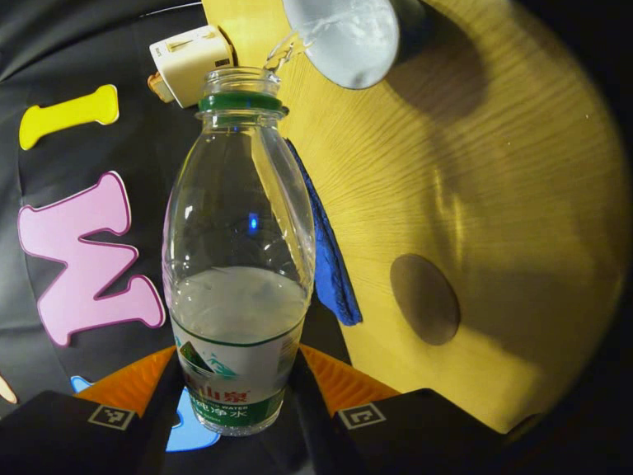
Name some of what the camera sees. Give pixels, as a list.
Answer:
- worktop (493,173)

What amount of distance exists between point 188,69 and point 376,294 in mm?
500

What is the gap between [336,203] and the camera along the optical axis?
0.267 metres

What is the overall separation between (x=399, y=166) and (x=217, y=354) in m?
0.131

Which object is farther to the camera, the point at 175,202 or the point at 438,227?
the point at 438,227

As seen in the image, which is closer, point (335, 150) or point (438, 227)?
point (438, 227)

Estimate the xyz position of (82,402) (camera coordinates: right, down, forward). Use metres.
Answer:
(-0.073, 0.070, 0.047)

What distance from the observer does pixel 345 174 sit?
0.211 metres

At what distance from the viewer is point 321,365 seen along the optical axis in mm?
117

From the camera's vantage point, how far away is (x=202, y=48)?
0.335 m

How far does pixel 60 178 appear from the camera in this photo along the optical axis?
36.1 centimetres

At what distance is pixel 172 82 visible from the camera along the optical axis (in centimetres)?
36.4

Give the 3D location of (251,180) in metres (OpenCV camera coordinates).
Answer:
(-0.020, -0.020, 0.080)

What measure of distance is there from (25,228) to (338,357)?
2.559 feet

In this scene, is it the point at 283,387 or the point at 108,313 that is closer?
the point at 283,387

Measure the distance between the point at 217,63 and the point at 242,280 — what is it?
1.622 feet

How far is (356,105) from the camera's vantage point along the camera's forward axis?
14.2 centimetres

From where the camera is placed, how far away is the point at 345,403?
8.3cm
